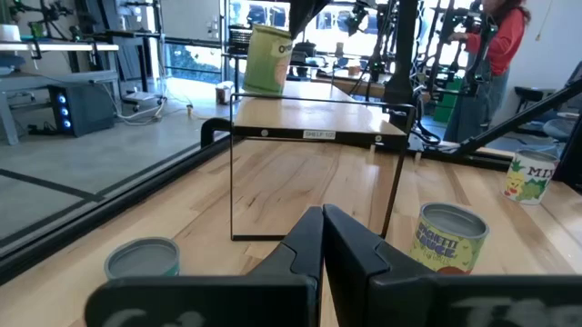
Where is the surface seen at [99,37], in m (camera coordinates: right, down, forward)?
(-2.281, -1.518, 3.425)

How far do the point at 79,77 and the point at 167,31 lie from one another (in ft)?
5.36

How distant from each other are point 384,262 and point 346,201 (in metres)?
0.42

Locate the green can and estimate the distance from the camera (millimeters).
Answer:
(268, 59), 432 millimeters

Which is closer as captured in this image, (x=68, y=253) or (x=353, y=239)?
(x=353, y=239)

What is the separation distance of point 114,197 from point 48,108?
3.90 m

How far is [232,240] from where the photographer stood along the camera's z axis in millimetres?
368

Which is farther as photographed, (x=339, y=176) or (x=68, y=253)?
(x=339, y=176)

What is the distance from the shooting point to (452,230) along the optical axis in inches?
11.53

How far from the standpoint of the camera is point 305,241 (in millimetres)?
74

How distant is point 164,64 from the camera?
4258mm

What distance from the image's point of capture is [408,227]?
42.6 centimetres

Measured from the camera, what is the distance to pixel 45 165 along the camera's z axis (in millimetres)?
2373

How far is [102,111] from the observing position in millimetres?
3197

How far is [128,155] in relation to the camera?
2.69 m

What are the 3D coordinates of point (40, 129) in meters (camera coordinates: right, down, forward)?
(-2.566, -0.378, 2.953)

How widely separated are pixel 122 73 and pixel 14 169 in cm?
187.6

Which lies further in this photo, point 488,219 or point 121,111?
point 121,111

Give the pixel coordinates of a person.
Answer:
[495,45]
